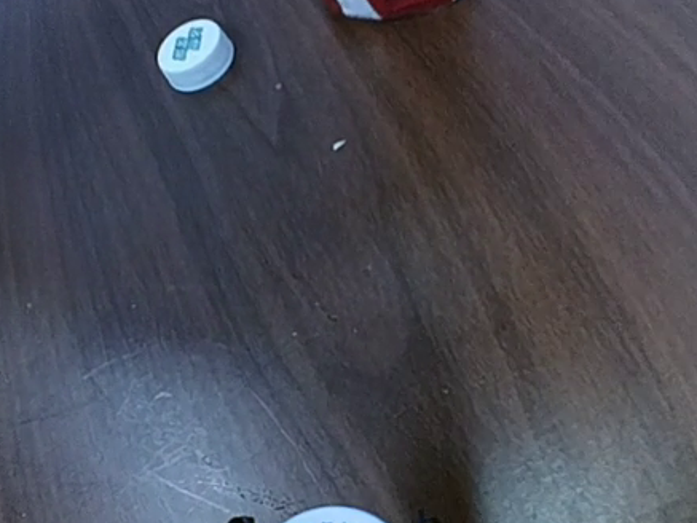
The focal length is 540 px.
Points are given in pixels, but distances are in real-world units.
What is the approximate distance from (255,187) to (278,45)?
2.57 inches

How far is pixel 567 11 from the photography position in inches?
7.01

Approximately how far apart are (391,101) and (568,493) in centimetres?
13.4

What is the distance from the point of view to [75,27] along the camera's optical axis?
24.9 cm

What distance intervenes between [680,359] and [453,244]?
0.242 feet

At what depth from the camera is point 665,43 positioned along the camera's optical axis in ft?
0.537

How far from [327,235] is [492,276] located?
0.168 feet

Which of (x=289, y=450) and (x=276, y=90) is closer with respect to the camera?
(x=289, y=450)

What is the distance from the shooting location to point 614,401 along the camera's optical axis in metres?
0.129

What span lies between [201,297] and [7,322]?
0.092 meters

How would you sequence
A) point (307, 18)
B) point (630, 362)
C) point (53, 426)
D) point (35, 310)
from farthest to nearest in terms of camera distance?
point (307, 18) → point (35, 310) → point (53, 426) → point (630, 362)

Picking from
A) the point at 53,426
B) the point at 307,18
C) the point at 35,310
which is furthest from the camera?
the point at 307,18

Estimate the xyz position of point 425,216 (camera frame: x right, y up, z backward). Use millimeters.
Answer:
(23, 14, -161)

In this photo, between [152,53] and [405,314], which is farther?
[152,53]

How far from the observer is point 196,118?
198 mm

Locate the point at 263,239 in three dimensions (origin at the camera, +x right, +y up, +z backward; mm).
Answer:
(-27, 7, -171)

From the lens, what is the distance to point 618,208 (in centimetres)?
14.8

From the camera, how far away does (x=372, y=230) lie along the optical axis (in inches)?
6.43

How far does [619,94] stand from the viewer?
161 mm

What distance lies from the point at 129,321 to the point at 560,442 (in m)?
0.139

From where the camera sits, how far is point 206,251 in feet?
0.573

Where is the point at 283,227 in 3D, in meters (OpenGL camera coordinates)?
(-0.021, 0.011, -0.171)

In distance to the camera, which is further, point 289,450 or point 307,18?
point 307,18
